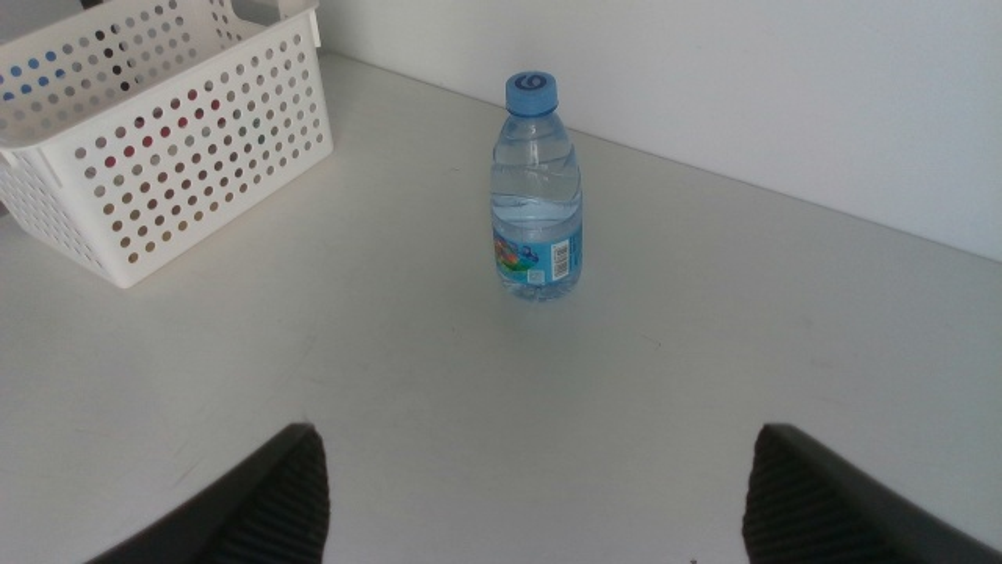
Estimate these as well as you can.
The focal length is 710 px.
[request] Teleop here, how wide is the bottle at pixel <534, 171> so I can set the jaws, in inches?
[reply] 2.3 inches, roughly.
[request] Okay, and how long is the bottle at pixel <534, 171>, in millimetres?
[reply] My estimate is 160 millimetres.
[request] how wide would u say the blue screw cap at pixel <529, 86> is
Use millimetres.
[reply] Looks like 30 millimetres.
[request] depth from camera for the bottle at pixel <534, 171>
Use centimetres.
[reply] 45.1 centimetres or so.
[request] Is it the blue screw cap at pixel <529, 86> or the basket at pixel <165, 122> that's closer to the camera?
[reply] The blue screw cap, it seems.
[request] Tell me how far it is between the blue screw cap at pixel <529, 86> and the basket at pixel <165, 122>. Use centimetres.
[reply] Looks like 27.3 centimetres.
